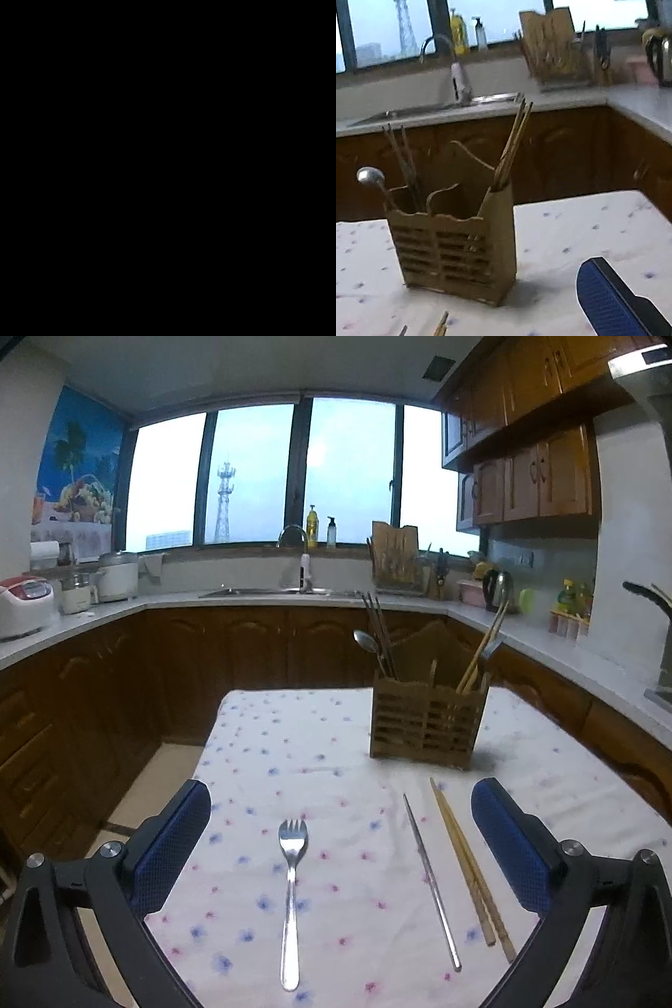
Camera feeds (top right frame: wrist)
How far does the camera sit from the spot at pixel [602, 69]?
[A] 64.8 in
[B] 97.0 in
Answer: [A] 64.8 in
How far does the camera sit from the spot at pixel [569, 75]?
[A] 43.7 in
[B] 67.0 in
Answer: [B] 67.0 in
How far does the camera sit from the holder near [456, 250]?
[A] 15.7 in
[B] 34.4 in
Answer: [A] 15.7 in
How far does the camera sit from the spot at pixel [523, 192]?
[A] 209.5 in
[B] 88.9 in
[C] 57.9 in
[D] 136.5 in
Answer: [C] 57.9 in
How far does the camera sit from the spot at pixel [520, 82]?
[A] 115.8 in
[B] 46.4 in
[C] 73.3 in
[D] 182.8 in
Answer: [C] 73.3 in
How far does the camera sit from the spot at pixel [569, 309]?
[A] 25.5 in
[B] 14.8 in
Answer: [B] 14.8 in
